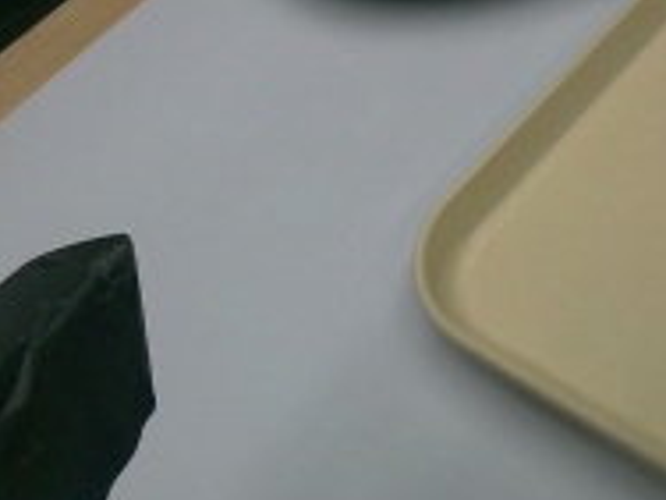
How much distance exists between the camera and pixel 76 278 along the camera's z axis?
88 millimetres

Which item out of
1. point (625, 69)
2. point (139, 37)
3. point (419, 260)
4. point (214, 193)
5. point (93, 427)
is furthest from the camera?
point (139, 37)

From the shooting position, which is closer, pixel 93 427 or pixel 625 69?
pixel 93 427

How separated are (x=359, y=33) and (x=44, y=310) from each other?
0.247 metres

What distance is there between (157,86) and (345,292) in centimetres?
15.4

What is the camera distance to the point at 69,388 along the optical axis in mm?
82

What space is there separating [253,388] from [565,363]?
8.5cm

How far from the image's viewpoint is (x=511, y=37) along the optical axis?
0.900ft

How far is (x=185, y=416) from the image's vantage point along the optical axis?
0.216m

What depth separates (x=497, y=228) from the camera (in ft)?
0.698

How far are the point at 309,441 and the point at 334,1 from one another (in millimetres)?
201

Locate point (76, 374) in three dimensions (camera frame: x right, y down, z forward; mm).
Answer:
(-27, 13, 83)

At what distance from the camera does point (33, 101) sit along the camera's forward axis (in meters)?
0.362

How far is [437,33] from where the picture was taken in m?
0.290

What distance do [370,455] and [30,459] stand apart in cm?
12.3

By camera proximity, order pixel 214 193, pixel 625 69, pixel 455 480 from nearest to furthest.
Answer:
1. pixel 455 480
2. pixel 625 69
3. pixel 214 193

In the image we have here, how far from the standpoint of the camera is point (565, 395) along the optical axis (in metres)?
0.170

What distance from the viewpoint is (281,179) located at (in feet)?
0.876

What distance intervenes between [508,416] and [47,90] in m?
0.272

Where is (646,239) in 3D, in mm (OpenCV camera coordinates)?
(82, -3, 195)

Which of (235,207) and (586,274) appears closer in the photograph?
(586,274)

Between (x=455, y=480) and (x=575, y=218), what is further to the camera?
(x=575, y=218)

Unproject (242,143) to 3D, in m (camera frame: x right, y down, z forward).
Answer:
(-0.032, -0.038, 0.287)
